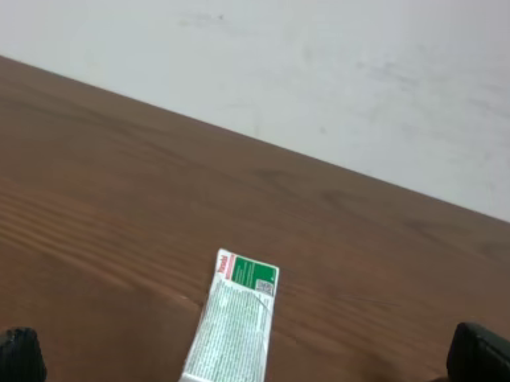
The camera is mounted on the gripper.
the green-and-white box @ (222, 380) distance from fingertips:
0.172 metres
